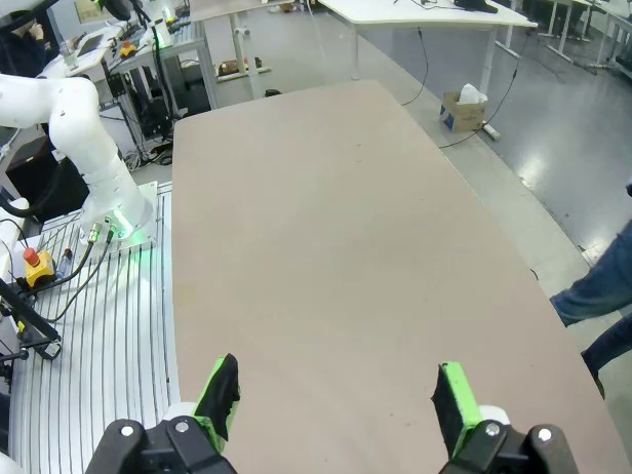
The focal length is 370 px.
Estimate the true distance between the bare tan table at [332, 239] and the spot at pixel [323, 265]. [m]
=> about 0.06 m
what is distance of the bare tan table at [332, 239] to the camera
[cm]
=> about 64 cm
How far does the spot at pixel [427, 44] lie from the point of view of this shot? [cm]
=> about 349 cm
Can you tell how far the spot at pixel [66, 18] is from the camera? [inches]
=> about 109 in
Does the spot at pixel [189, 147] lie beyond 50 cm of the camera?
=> yes
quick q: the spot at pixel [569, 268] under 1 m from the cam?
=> no
